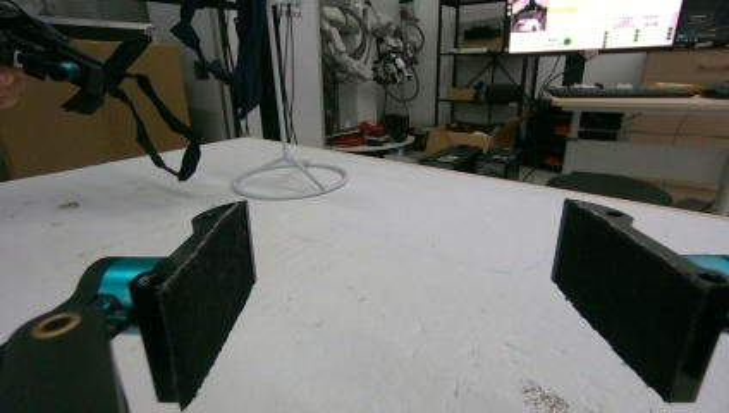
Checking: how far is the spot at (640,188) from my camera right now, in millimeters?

Estimated at 1076 mm.

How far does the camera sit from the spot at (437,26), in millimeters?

Somewhere near 3164 mm.

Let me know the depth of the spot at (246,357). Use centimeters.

18.4 cm, roughly.

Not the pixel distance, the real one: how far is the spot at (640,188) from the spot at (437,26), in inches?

I'd say 100.8 in.

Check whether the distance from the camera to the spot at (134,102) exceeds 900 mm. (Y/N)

Y

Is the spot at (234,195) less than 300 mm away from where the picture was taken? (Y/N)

N

